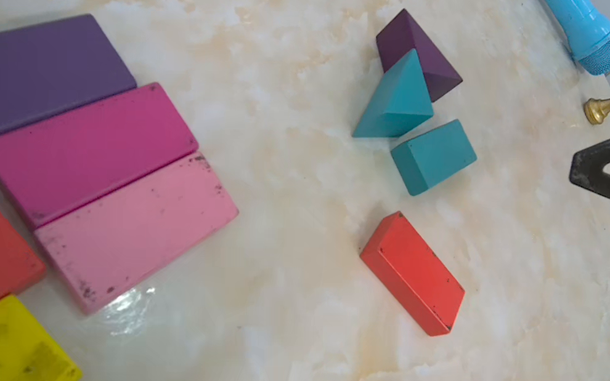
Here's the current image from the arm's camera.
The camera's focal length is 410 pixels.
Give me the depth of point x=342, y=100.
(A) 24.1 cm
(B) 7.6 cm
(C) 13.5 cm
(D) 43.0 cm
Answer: A
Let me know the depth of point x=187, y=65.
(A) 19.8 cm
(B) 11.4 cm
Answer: A
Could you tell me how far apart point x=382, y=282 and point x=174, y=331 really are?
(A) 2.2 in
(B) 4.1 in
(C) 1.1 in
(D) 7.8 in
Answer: B
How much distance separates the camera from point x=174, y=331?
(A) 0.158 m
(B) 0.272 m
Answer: A
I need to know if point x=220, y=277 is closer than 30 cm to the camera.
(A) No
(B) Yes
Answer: B
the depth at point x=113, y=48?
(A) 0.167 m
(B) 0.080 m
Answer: A
